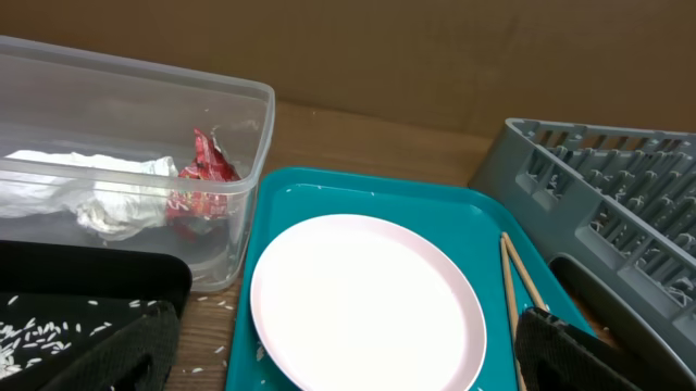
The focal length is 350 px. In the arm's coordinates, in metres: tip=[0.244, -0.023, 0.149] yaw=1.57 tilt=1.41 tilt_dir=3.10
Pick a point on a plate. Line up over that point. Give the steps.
Plate: pixel (363, 299)
Where the gripper would land: below the picture
Offset right in the picture ≈ 0.049 m
Offset up in the picture ≈ 0.131 m
Picture right, in the arm's axes = (cos(yaw), sin(yaw)) = (cos(1.57), sin(1.57)) = (0.001, 1.000)
Picture up, in the arm's axes = (-sin(yaw), cos(yaw)) = (-1.000, 0.001)
Move = offset right * picture right + offset up * picture up = 0.049 * (0.001, 1.000) + 0.131 * (-1.000, 0.001) = (-0.131, 0.049) m
Goal = tip + move = (0.244, -0.023) + (-0.131, 0.049) = (0.113, 0.026) m
Length of the move = sqrt((-0.131)^2 + 0.049^2) = 0.140 m
Lined up before moving (within 0.02 m)? 0.140 >= 0.02, so no
